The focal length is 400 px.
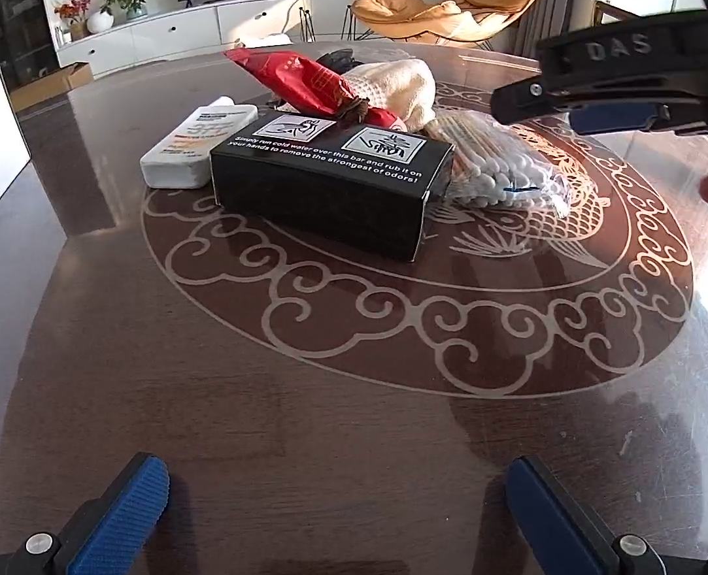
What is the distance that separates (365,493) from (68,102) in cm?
56.6

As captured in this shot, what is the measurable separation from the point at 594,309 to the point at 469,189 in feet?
0.28

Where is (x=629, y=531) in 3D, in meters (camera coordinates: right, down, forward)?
(0.098, 0.080, 0.096)

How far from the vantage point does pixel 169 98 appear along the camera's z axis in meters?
0.34

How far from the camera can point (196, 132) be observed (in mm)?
234

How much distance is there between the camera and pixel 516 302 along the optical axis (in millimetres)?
164

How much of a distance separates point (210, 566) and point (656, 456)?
165 millimetres

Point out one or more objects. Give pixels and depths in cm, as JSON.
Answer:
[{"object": "black box", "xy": [338, 177], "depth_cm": 16.2}, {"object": "red pouch", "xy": [305, 79], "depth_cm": 19.3}, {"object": "round dark table", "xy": [279, 386], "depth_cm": 13.2}, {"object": "white tube", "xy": [201, 141], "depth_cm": 22.4}, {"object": "cream cloth", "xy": [397, 85], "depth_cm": 24.1}]

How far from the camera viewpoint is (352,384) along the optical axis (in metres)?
0.13

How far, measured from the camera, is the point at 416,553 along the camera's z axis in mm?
96

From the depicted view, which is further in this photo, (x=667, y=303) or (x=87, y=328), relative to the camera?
(x=667, y=303)

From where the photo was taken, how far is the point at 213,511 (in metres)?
0.10

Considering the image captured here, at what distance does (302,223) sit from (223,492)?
124mm

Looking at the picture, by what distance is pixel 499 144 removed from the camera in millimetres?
215

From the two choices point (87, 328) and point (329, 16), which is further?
point (329, 16)

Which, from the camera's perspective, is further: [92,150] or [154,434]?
[92,150]

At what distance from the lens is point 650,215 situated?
232 mm

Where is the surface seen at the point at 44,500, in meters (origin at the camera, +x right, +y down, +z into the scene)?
(-0.108, 0.070, 0.094)
